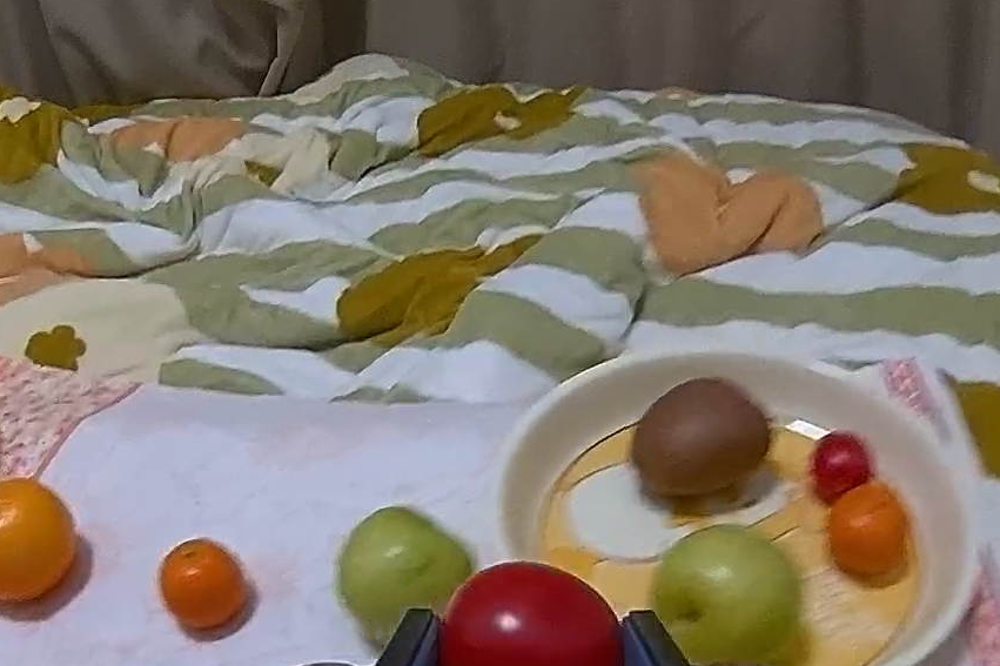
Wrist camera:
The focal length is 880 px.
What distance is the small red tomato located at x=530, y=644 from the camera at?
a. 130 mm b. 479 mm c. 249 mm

a.

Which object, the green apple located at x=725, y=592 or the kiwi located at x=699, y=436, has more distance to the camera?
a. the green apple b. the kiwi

b.

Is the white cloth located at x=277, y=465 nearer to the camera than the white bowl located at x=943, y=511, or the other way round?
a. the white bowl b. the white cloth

a.

